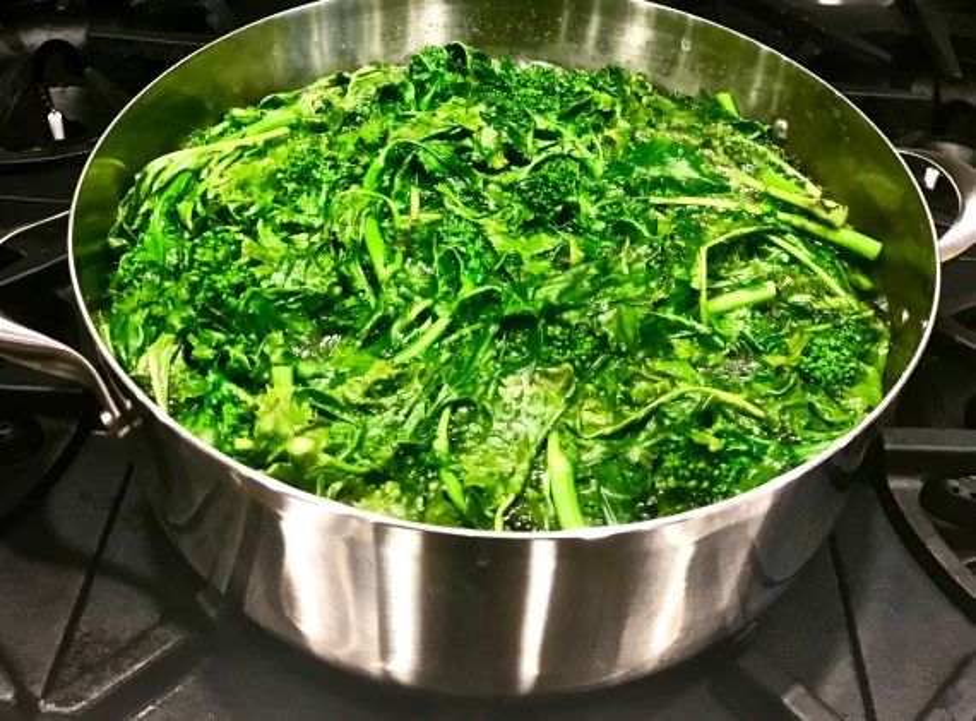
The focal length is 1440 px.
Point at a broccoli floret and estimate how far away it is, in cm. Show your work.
Location: (697, 475)
Edges: (656, 482), (759, 463)
Span in pixels = √((759 − 656)² + (482 − 463)²) = 105 px
Physical span ≈ 3.4 cm
Distance = focal length × physical span ÷ span in pixels = 1440 × 3.4 ÷ 105 = 46.6 cm
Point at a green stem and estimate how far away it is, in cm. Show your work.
Location: (672, 398)
Edges: (577, 429), (743, 398)
Span in pixels = √((743 − 577)² + (429 − 398)²) = 169 px
Physical span ≈ 5.7 cm
Distance = focal length × physical span ÷ span in pixels = 1440 × 5.7 ÷ 169 = 48.6 cm
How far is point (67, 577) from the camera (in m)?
0.491
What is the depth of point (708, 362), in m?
0.513
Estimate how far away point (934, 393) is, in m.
0.565
